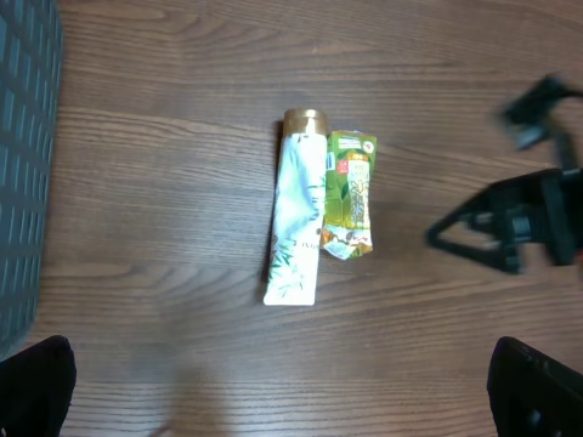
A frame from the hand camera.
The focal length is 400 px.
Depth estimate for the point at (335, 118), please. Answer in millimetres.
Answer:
479 millimeters
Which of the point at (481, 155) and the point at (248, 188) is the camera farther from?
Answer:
The point at (481, 155)
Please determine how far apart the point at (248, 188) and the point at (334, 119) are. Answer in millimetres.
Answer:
136 millimeters
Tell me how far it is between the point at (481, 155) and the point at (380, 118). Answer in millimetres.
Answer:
149 millimeters
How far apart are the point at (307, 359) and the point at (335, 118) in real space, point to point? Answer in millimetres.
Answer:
286 millimeters
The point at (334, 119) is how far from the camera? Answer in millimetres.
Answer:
479 millimeters
